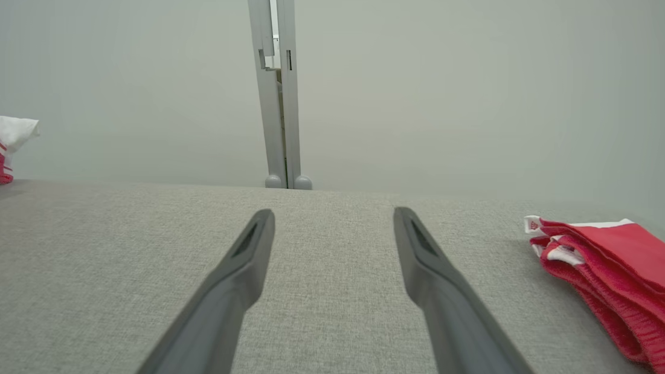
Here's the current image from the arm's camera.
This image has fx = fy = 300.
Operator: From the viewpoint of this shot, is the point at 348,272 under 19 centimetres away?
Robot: No.
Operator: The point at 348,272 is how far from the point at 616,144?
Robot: Approximately 66.3 centimetres.
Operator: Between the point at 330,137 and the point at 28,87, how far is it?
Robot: Approximately 69.8 centimetres.
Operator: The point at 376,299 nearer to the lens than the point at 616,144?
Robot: Yes.
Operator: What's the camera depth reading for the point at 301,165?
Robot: Approximately 67.1 centimetres.
